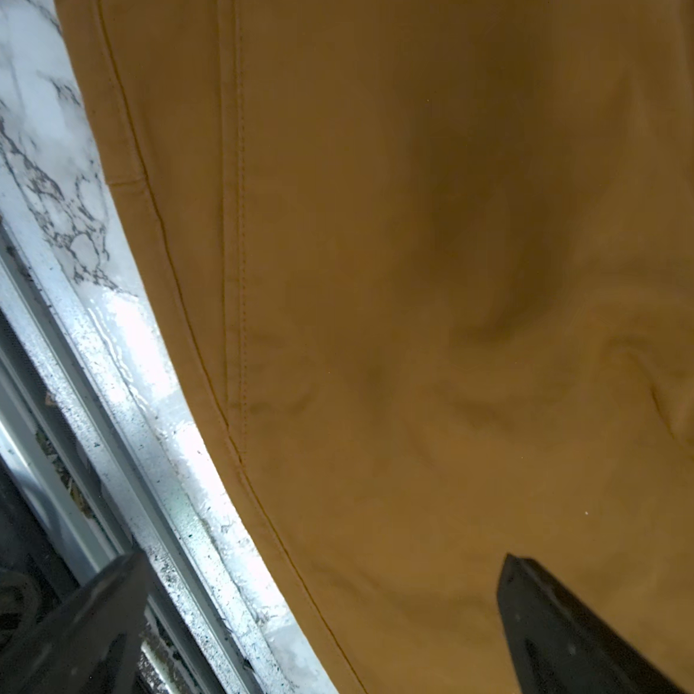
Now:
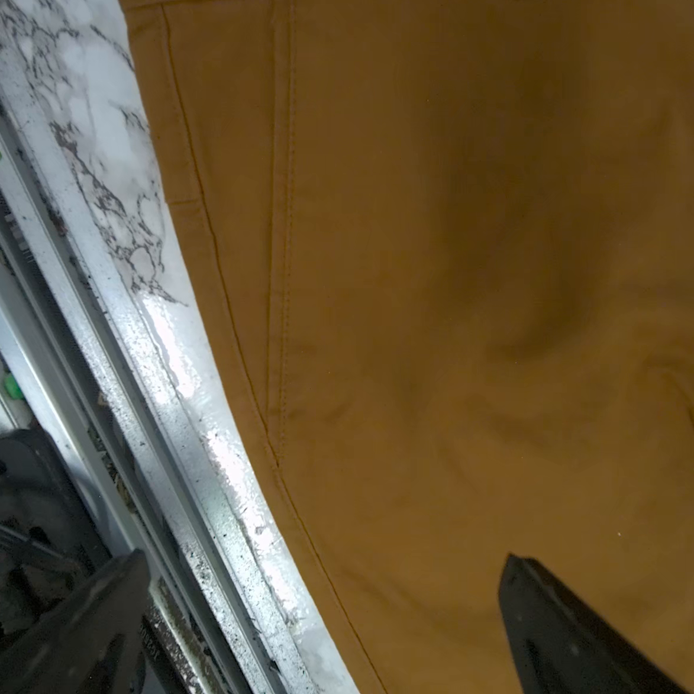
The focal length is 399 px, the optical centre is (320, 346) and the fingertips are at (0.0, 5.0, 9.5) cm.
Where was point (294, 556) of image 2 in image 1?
[262, 553]
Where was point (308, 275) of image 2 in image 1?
[264, 260]
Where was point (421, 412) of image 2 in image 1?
[387, 399]
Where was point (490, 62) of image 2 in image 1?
[448, 32]
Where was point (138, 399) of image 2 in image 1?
[91, 398]
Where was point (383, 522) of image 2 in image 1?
[352, 513]
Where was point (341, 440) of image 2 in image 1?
[306, 432]
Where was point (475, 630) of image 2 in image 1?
[447, 616]
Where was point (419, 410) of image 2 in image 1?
[385, 398]
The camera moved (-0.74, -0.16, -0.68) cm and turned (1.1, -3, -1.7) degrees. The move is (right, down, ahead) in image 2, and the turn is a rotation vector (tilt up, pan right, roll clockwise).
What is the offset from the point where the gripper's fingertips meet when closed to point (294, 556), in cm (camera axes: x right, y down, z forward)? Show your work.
Match in image 1: (262, 553)
Lens distortion: small
Corrected for the turn = (262, 553) rotated by (-1.1, 3, 1.7) degrees = (276, 560)
Disparity in x = 276 - 294 = -18 px
Pixels from centre = 276 - 320 = -44 px
Depth = (focal length × move right - pixels from centre × move ahead) / disparity = (399 × (-0.74) - (-44) × (-0.68)) / (-18) = (-295.26 - 29.92) / (-18) = -325.18 / (-18) = 18.1 cm
Right of the camera ≈ -1.2 cm
Down from the camera ≈ 8.9 cm
Offset = (right, down, depth) - fingertips = (-1.2, 8.9, 18.1) - (0.0, 5.0, 9.5) = (-1.2, 3.9, 8.6) cm
If I closed now, would that point be between the fingertips? no
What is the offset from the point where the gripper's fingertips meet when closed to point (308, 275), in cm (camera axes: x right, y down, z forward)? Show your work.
Match in image 1: (264, 260)
Lens distortion: small
Corrected for the turn = (264, 260) rotated by (-1.1, 3, 1.7) degrees = (288, 267)
Disparity in x = 288 - 308 = -20 px
Pixels from centre = 288 - 320 = -32 px
Depth = (focal length × move right - pixels from centre × move ahead) / disparity = (399 × (-0.74) - (-32) × (-0.68)) / (-20) = (-295.26 - 21.76) / (-20) = -317.02 / (-20) = 15.9 cm
Right of the camera = (x - centre x) × depth / focal length = (308 - 320) × 15.9 / 399 = -0.5 cm
Down from the camera = (y - centre y) × depth / focal length = (275 - 346) × 15.9 / 399 = -2.8 cm
Offset = (right, down, depth) - fingertips = (-0.5, -2.8, 15.9) - (0.0, 5.0, 9.5) = (-0.5, -7.8, 6.4) cm
If I closed now, would that point be between the fingertips? no
